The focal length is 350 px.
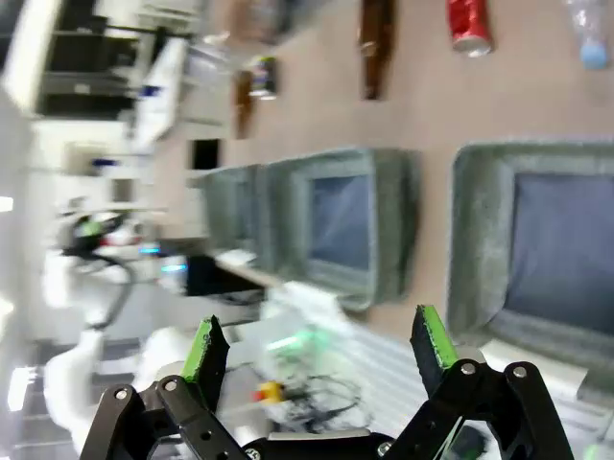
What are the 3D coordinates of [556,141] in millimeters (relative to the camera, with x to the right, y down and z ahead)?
(207, -80, 232)

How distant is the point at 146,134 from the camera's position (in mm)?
2231

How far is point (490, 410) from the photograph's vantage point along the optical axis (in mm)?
93

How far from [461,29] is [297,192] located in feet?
1.41

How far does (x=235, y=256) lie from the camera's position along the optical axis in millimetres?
841

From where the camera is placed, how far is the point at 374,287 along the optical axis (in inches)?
17.79

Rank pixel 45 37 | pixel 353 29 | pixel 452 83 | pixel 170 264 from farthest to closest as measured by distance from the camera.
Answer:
pixel 45 37, pixel 170 264, pixel 353 29, pixel 452 83

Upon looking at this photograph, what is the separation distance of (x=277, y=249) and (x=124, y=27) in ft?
14.78

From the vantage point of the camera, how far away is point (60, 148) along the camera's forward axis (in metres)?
4.12

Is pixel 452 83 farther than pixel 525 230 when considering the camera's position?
Yes

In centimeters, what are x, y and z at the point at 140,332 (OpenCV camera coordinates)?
(-268.5, 153.2, 506.3)

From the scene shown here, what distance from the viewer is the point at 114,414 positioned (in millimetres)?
85

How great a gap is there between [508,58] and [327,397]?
86.7cm

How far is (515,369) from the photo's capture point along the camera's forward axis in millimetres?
95

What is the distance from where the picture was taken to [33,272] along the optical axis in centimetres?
421.6

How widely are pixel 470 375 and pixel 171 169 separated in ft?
7.36

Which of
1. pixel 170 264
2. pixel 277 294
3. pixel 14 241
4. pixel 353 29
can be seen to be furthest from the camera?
pixel 14 241

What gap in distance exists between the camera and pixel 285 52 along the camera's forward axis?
0.77 metres

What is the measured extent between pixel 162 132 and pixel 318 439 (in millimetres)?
2240

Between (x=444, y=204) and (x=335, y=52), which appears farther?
(x=335, y=52)

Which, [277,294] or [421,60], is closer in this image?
[421,60]

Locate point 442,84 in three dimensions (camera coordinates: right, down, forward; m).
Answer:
(0.191, -0.215, 0.438)

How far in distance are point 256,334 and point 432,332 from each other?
0.89 meters
